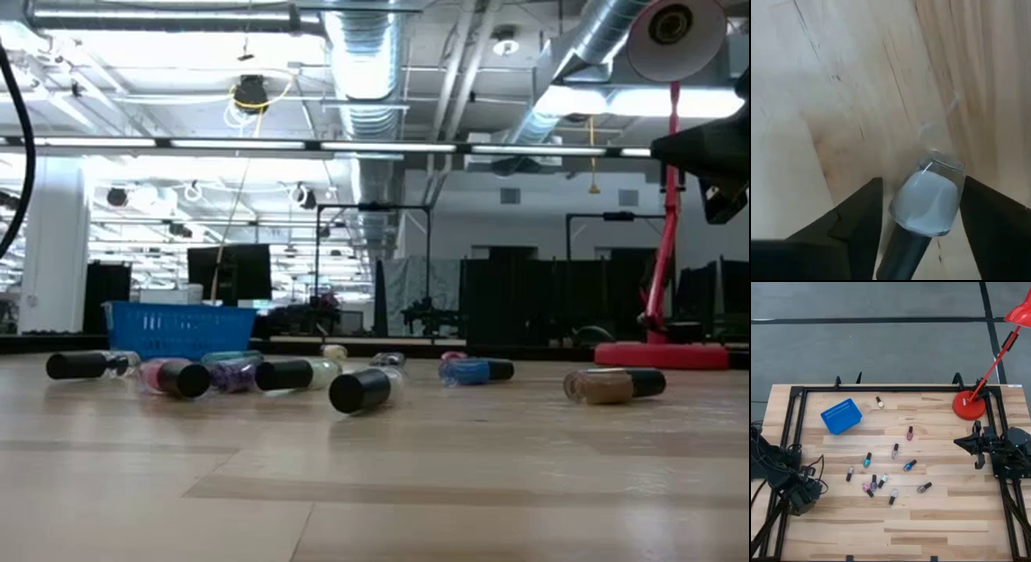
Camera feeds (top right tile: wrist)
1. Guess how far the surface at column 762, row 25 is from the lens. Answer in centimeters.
Approximately 8.8 cm.
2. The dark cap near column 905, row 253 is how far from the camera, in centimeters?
Estimated at 9.9 cm.
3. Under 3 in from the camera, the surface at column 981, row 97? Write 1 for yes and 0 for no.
0
